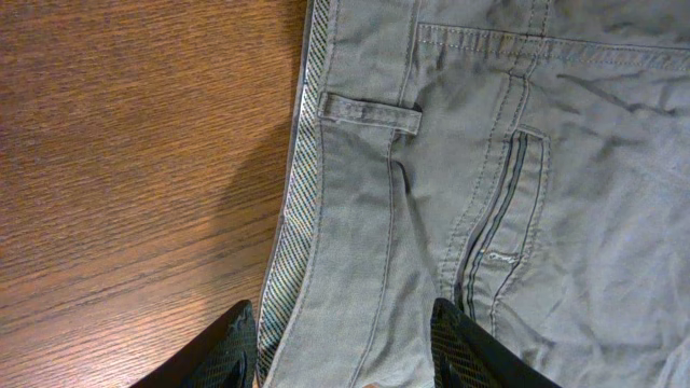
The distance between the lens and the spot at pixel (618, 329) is 9.2 inches.
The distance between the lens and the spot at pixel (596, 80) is 7.9 inches.
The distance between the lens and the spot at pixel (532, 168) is 7.8 inches.
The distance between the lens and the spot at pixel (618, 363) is 9.4 inches.
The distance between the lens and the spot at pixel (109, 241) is 6.2 inches.
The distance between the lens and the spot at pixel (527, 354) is 8.6 inches.
